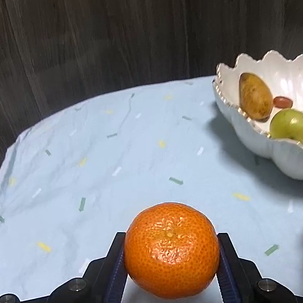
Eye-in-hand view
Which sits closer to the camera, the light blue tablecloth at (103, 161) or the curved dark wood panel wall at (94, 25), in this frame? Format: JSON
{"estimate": "light blue tablecloth"}
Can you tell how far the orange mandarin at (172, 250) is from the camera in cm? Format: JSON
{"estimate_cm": 8.9}
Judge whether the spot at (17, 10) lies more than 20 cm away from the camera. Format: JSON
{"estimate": true}
